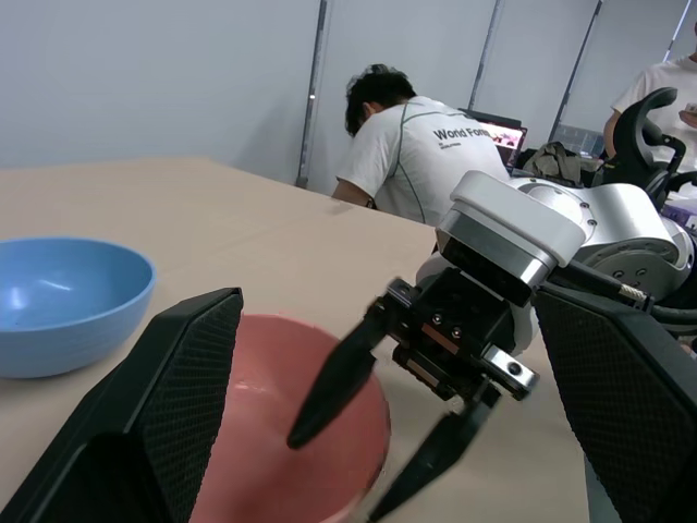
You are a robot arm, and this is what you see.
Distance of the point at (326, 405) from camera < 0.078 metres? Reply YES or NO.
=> NO
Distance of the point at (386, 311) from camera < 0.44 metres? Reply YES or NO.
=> YES
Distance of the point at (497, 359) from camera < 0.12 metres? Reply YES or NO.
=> NO
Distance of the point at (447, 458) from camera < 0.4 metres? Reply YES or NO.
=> YES
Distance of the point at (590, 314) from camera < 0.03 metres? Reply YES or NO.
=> NO
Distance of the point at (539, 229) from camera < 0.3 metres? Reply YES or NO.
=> YES
